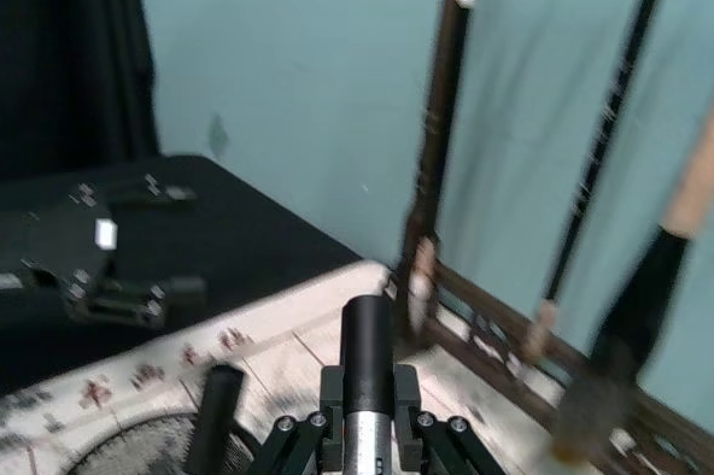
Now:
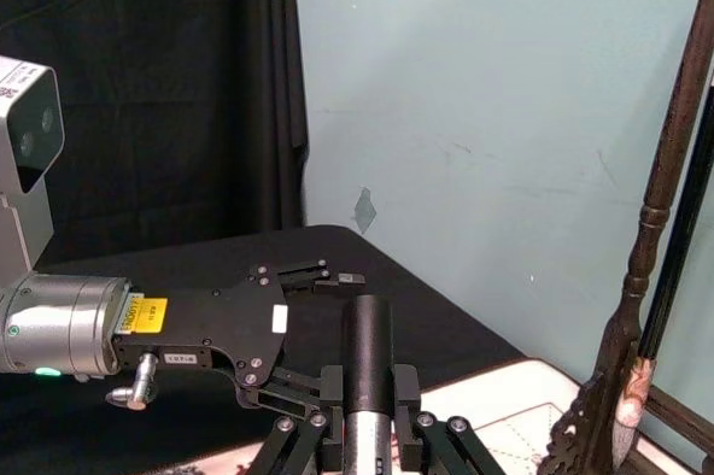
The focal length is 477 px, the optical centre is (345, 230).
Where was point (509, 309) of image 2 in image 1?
[349, 219]
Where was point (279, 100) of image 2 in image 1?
[116, 18]
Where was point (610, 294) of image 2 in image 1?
hidden
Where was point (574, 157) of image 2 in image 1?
[394, 75]
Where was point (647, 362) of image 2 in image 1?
[429, 242]
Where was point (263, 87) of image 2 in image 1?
[95, 2]
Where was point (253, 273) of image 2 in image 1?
[74, 190]
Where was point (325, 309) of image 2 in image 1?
[176, 233]
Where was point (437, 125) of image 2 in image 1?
[278, 46]
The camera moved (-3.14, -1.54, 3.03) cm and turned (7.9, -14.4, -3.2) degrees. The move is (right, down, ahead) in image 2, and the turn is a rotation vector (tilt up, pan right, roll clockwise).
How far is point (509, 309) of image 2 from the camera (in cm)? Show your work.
Match in image 1: (349, 219)
Lens distortion: small
Without the rotation = (349, 219) rotated by (-7.9, 14.4, 3.2) degrees = (471, 290)
Disparity in x = 471 - 509 = -38 px
Pixels from centre = 471 - 345 = 126 px
Depth = (focal length * move right - pixels from centre * move ahead) / disparity = (477 * (-3.14) - 126 * 3.03) / (-38) = (-1497.78 - 381.78) / (-38) = -1879.56 / (-38) = 49.5 cm
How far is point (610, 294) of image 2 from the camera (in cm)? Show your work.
Match in image 1: hidden, so can't triangulate
Estimated depth: about 38.2 cm
